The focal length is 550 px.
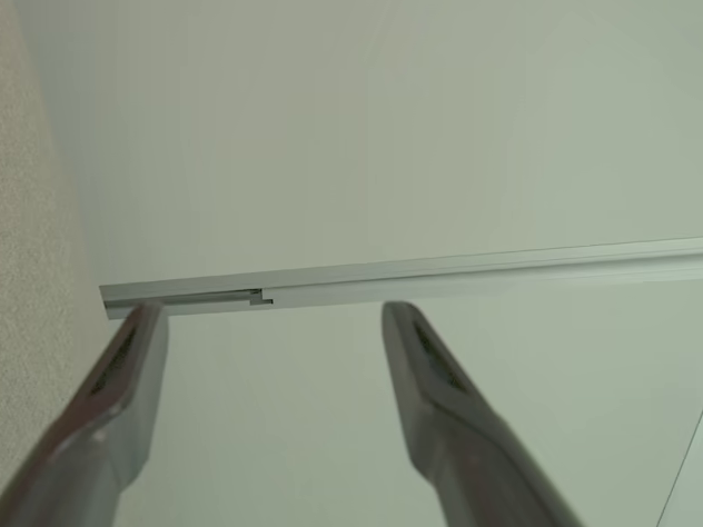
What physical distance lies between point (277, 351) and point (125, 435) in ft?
2.603

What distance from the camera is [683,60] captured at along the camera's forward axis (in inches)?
28.02

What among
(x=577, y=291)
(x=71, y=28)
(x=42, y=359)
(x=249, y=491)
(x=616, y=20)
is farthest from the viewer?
(x=249, y=491)

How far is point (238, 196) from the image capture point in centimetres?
71.7

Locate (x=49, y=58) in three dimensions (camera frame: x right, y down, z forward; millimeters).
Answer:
(-347, -238, 598)

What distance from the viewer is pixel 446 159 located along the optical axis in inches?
28.94

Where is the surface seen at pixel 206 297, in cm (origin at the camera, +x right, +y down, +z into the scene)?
(-21.7, 5.1, 80.2)

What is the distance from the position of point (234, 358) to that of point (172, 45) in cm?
46.8

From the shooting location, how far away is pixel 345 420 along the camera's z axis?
946mm

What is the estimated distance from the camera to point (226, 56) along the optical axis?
24.85 inches

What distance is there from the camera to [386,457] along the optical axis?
100.2 cm

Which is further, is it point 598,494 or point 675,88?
point 598,494

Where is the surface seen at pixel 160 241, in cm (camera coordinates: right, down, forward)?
(-26.2, -3.0, 73.2)

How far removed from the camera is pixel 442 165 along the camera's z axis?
2.419 ft

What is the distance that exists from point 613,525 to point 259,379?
843mm

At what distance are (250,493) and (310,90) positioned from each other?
0.739 m

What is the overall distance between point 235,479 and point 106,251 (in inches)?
19.97

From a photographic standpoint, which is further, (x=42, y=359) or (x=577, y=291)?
(x=577, y=291)

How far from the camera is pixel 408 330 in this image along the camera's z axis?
9.8cm

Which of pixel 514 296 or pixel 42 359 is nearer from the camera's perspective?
pixel 42 359

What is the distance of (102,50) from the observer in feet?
1.985

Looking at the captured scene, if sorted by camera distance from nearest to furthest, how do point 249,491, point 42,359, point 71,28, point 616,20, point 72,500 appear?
point 72,500, point 42,359, point 71,28, point 616,20, point 249,491

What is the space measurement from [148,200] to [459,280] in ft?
1.516
